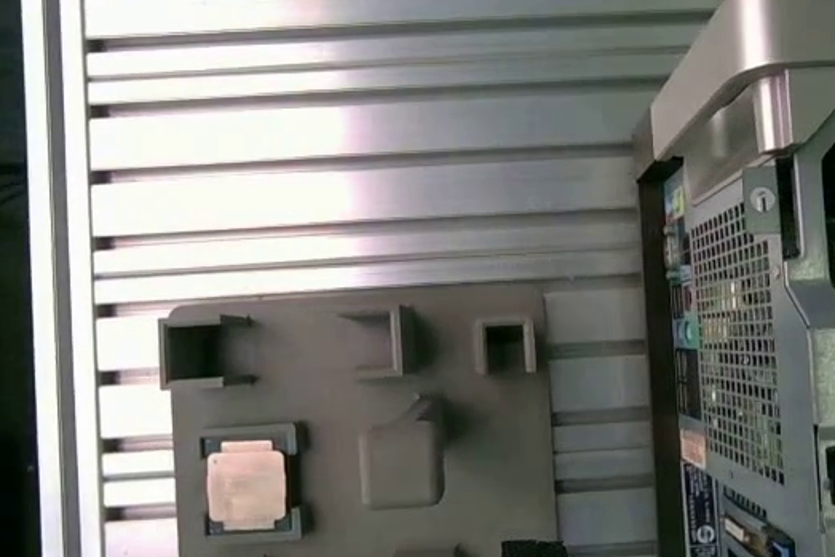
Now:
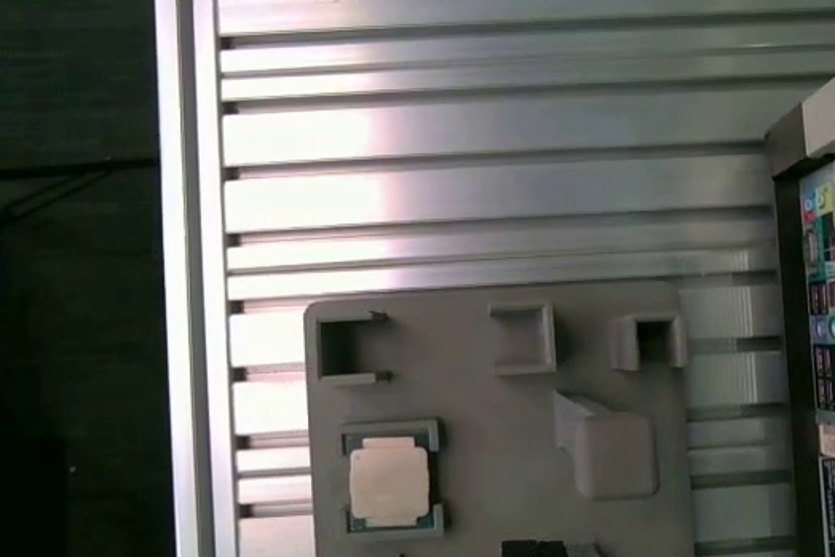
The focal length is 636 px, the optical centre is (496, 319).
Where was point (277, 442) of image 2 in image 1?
[146, 445]
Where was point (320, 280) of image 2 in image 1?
[191, 283]
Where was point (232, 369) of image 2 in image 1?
[99, 373]
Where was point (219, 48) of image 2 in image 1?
[87, 51]
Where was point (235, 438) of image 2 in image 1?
[101, 441]
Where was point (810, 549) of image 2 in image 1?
[670, 555]
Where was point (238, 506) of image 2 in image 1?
[105, 509]
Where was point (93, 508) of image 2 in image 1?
hidden
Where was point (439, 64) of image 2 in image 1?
[307, 67]
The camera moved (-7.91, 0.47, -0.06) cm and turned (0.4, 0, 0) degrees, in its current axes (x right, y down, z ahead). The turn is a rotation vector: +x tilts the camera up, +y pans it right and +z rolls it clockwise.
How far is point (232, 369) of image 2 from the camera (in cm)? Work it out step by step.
Same point in image 1: (99, 373)
Lens distortion: small
Without the rotation = (99, 373) rotated by (-0.4, 0, 0) degrees = (99, 377)
Parallax in x = 99 − 232 = -133 px
Pixels from centre = 99 − 496 = -397 px
Depth = (focal length × move right − pixels from centre × move ahead) ÷ parallax = (636 × (-7.91) − (-397) × (-0.06)) ÷ (-133) = (-5030.76 − 23.82) ÷ (-133) = -5054.58 ÷ (-133) = 38.0 cm
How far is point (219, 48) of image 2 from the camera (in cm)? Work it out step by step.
Same point in image 1: (87, 51)
Lens distortion: small
Without the rotation = (87, 51) rotated by (-0.4, 0, 0) degrees = (88, 56)
Parallax in x = 88 − 219 = -131 px
Pixels from centre = 88 − 496 = -408 px
Depth = (focal length × move right − pixels from centre × move ahead) ÷ parallax = (636 × (-7.91) − (-408) × (-0.06)) ÷ (-131) = (-5030.76 − 24.48) ÷ (-131) = -5055.24 ÷ (-131) = 38.6 cm
